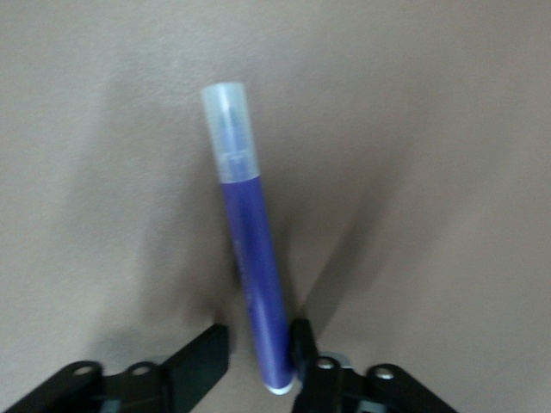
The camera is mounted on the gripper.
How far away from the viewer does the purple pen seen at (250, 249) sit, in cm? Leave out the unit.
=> 13.3
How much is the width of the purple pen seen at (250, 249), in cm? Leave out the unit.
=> 1.6
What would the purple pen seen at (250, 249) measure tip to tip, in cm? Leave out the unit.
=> 13.3
